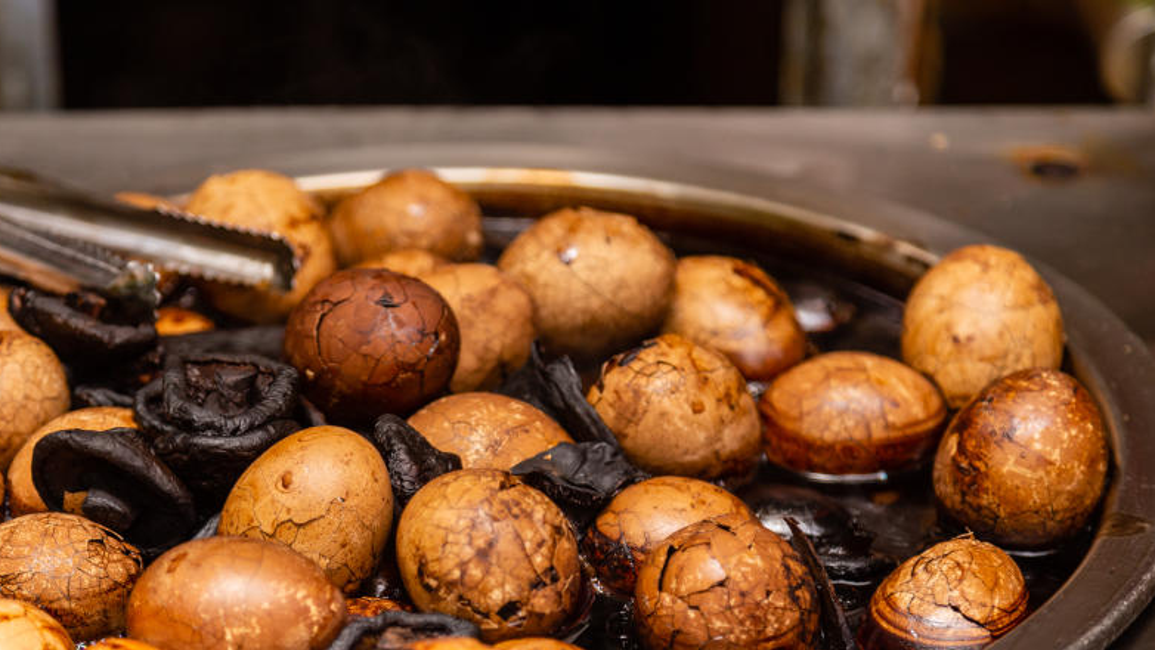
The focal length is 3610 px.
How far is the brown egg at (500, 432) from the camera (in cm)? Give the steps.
Endpoints: (411, 426), (569, 436)
Actual size: about 4.7 cm
Apparent size = sqrt((569 - 411)^2 + (436 - 426)^2) = 158 px
Distance from the camera = focal length * actual size / apparent size = 3610 * 4.7 / 158 = 107.4 cm
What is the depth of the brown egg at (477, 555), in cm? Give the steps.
Endpoints: (395, 557), (580, 557)
Actual size: about 5.2 cm
Apparent size = 580 - 395 = 185 px
Distance from the camera = focal length * actual size / apparent size = 3610 * 5.2 / 185 = 101.5 cm
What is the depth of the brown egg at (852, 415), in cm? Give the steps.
Endpoints: (758, 410), (947, 410)
Actual size: about 5.8 cm
Apparent size = 947 - 758 = 189 px
Distance from the camera = focal length * actual size / apparent size = 3610 * 5.8 / 189 = 110.8 cm
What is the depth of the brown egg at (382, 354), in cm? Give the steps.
Endpoints: (283, 344), (460, 344)
Actual size: about 5.2 cm
Apparent size = 460 - 283 = 177 px
Distance from the camera = focal length * actual size / apparent size = 3610 * 5.2 / 177 = 106.1 cm
